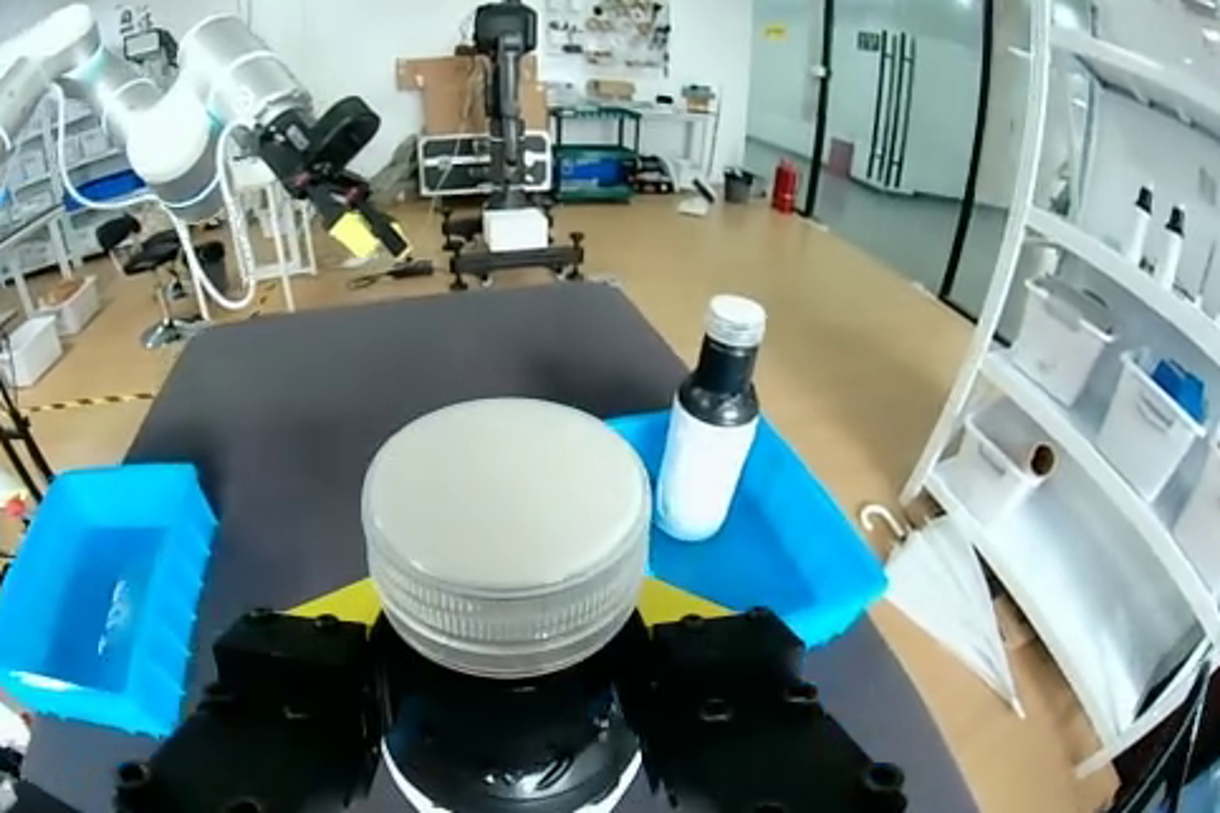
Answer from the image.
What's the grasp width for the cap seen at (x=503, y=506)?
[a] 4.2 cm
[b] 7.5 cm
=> a
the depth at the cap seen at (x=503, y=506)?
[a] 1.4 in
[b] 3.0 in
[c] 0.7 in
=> b
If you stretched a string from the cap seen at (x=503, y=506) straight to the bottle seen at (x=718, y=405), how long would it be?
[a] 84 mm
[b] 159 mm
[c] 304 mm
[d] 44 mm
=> c
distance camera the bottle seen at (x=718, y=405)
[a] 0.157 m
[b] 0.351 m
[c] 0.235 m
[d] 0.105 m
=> b
